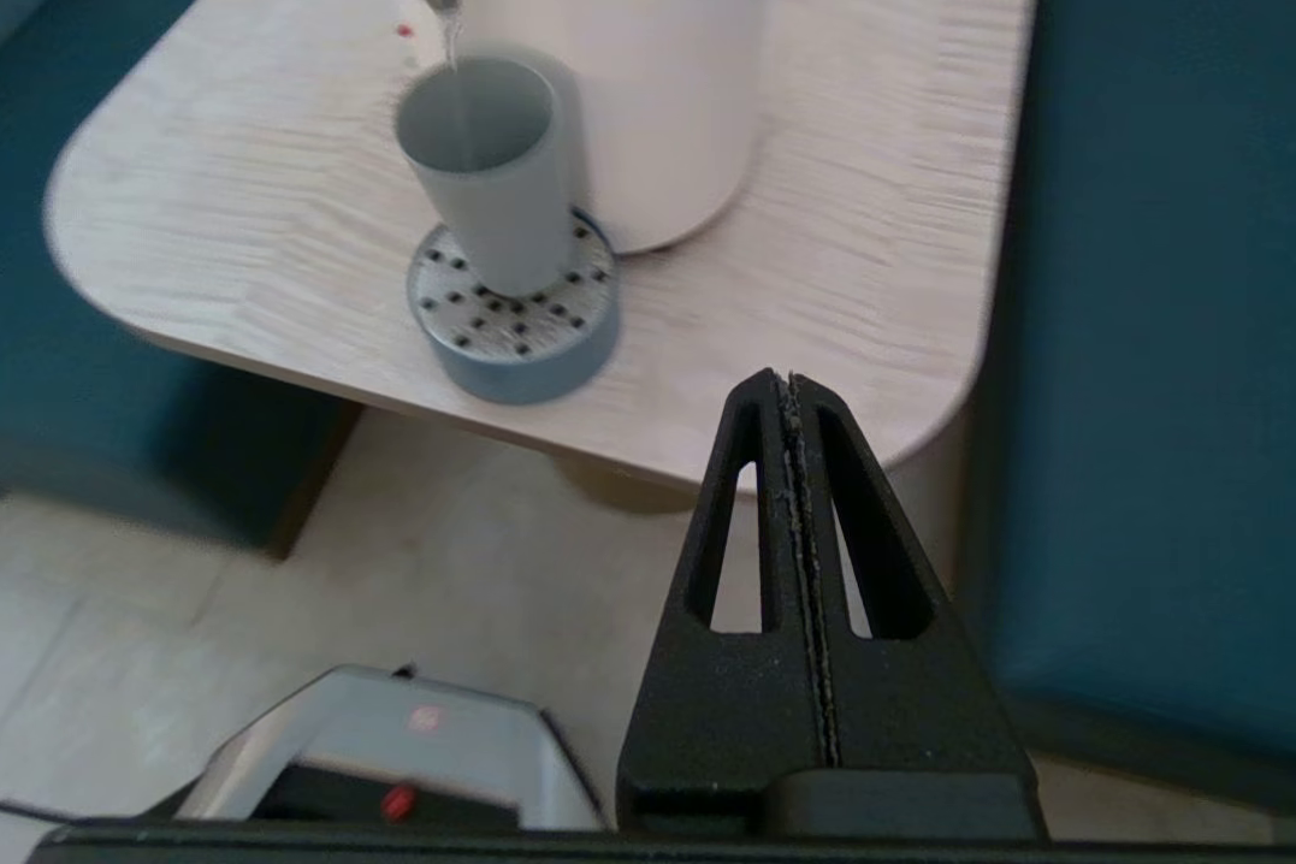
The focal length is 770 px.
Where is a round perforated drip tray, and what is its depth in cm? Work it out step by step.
Location: (522, 348)
Edges: (417, 320), (617, 301)
Span in pixels = √((617 − 417)² + (320 − 301)²) = 201 px
Actual span ≈ 11.1 cm
Depth = focal length × actual span ÷ span in pixels = 770 × 11.1 ÷ 201 = 42.5 cm
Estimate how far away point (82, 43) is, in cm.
108.1
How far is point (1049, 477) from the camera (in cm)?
79.1
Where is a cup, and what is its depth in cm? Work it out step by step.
Location: (480, 116)
Edges: (447, 65), (563, 273)
Span in pixels = √((563 − 447)² + (273 − 65)²) = 238 px
Actual span ≈ 11.7 cm
Depth = focal length × actual span ÷ span in pixels = 770 × 11.7 ÷ 238 = 37.9 cm
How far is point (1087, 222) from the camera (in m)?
0.937
